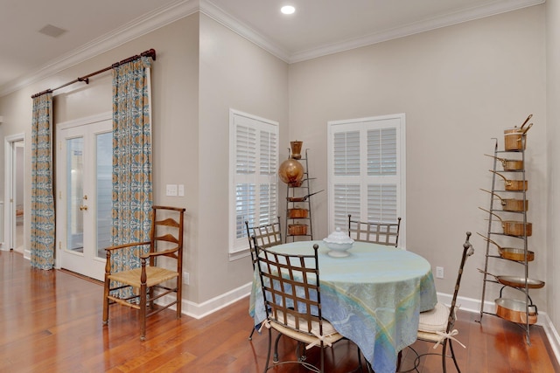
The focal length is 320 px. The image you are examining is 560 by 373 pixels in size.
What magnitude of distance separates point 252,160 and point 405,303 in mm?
2503

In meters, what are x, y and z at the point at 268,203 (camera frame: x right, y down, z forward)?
(-0.16, 0.22, 4.21)

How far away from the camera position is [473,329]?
2926 mm

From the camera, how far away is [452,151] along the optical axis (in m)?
3.45

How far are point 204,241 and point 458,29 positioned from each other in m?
3.54

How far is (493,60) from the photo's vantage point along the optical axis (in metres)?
3.25

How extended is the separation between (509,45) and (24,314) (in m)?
5.61

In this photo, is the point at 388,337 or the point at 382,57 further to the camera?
the point at 382,57

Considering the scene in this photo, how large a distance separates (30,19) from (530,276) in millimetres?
5940

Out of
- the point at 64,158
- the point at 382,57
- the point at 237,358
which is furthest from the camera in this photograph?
the point at 64,158

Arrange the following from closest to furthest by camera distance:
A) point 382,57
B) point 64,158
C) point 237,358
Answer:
point 237,358 → point 382,57 → point 64,158

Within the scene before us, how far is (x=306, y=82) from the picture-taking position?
14.5 feet

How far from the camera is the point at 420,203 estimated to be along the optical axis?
362cm

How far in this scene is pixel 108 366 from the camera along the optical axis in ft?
7.58

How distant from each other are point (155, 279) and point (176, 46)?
239cm

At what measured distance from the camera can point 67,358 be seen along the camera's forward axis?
242cm

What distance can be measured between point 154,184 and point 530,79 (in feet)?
13.2

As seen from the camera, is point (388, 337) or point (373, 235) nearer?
point (388, 337)

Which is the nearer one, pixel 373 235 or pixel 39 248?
pixel 373 235

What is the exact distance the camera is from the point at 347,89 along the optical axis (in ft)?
13.4

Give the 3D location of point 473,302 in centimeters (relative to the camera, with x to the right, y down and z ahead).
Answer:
(204, 122, 332)

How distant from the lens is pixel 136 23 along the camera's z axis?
3.58 metres

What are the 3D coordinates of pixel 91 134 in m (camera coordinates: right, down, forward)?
(-2.55, -0.71, 4.27)
